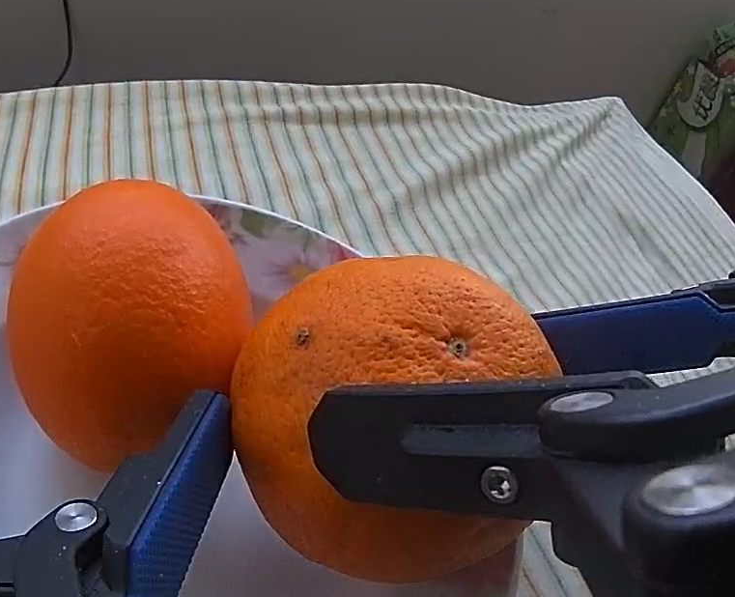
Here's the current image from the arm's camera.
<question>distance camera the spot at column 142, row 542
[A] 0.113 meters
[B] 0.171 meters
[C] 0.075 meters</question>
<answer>[C]</answer>
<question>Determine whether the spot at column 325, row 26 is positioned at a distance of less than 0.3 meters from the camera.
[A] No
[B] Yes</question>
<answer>[A]</answer>
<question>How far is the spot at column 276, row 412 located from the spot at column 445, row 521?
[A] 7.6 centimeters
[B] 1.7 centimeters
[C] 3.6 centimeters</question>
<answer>[C]</answer>
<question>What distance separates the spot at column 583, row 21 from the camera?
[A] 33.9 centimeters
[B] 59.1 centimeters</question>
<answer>[B]</answer>
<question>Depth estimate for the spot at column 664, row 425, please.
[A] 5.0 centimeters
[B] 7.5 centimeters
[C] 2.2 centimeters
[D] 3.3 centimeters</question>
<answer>[A]</answer>
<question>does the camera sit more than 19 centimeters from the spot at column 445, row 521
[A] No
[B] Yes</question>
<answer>[A]</answer>
